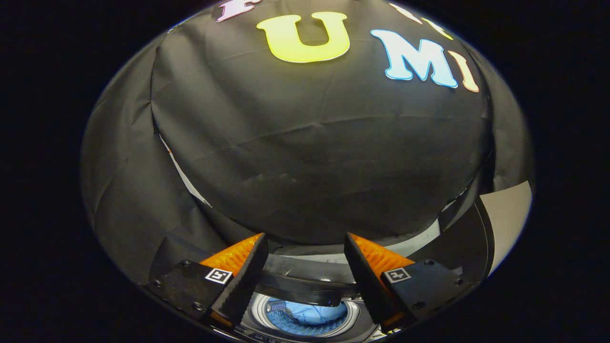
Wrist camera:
Prompt: Find the depth of the surface at (300, 157). (Unit: cm)
Response: approx. 60.3 centimeters

Prompt: At what distance from the camera does the surface at (238, 137) appear (cm)?
Response: approx. 51.1 centimeters

Prompt: Tell me how far into the scene the surface at (242, 140) sits, measured from the camera. (Unit: cm)
Response: approx. 52.1 centimeters

Prompt: What's the depth of the surface at (428, 109) in this frame (cm)?
Response: approx. 43.3 centimeters

